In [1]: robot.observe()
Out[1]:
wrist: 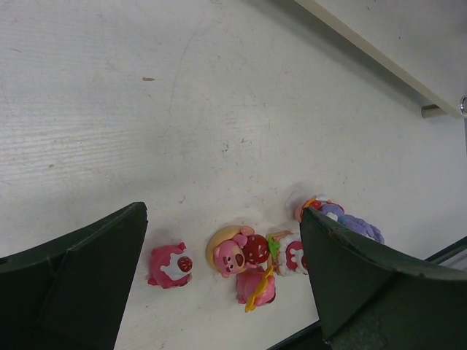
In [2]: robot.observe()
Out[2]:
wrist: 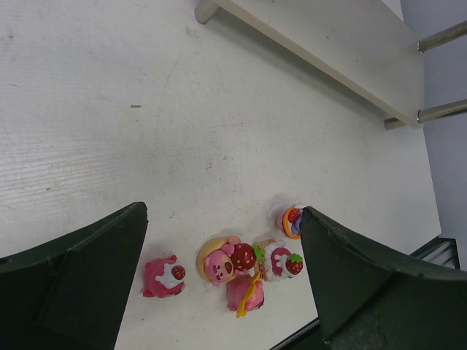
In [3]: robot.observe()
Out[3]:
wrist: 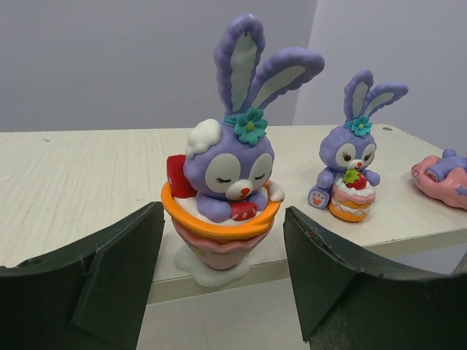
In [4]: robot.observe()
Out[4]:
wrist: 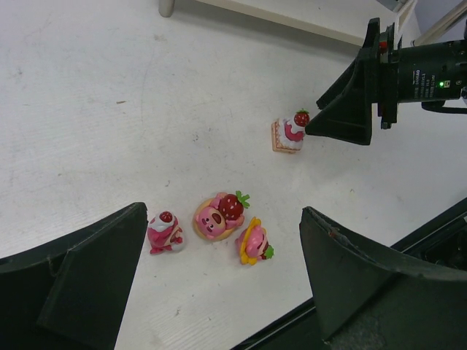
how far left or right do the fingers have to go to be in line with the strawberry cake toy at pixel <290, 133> That's 3.4 in right.
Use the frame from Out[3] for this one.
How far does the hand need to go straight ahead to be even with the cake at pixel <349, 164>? 1.6 in ahead.
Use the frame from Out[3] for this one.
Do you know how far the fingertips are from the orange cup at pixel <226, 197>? Around 1.4 in to the orange cup at pixel <226, 197>.
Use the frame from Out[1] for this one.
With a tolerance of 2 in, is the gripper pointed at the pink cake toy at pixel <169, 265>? No.
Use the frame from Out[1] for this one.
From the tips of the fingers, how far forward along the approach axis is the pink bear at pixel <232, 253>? 1.9 in in the pointing direction.
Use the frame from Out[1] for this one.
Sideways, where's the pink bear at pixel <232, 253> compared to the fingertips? 0.2 in right to line up with the pink bear at pixel <232, 253>.
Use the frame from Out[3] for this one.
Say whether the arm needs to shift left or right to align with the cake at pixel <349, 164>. Easy: right.
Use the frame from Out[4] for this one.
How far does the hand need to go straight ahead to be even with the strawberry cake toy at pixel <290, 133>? I'd say 9.4 in.
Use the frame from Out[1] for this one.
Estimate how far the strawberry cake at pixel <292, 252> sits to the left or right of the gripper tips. 2.9 in right, more or less.
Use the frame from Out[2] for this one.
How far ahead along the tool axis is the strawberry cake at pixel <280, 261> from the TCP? 2.6 in from the fingertips.
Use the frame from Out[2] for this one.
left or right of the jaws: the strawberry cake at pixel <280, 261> Right.
